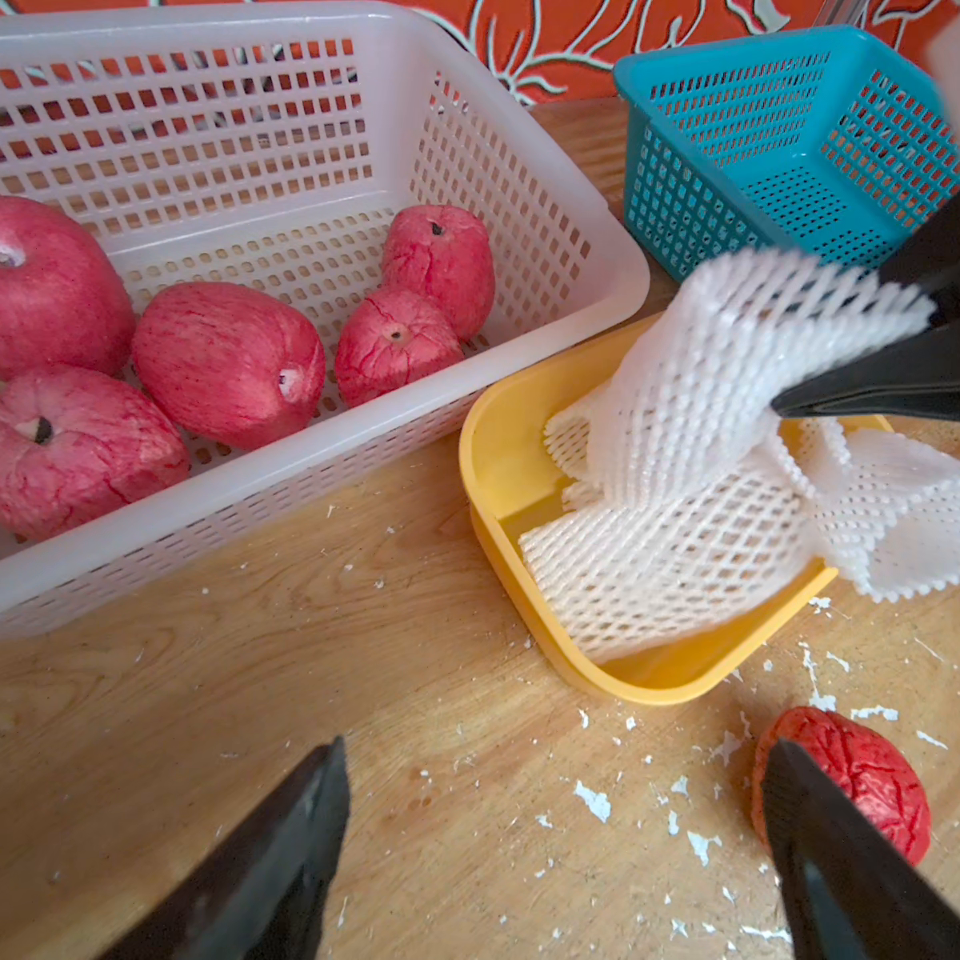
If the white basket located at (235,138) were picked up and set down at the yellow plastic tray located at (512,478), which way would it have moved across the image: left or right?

right

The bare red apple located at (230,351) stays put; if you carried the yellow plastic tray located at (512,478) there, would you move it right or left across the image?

left

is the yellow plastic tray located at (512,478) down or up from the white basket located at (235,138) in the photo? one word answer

down

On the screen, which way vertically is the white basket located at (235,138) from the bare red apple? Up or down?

up

